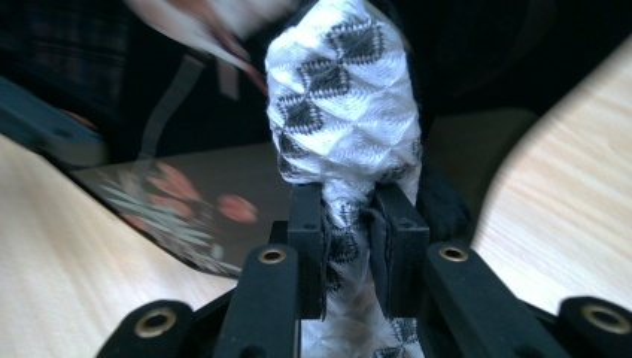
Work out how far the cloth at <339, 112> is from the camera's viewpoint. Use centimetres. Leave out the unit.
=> 7.7
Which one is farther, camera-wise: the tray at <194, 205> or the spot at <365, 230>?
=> tray at <194, 205>
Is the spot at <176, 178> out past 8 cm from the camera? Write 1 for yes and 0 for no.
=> 1
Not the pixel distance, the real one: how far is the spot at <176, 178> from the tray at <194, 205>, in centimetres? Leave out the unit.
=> 1.8
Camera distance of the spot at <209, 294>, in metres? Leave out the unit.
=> 0.200
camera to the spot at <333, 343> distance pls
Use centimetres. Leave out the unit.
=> 9.3
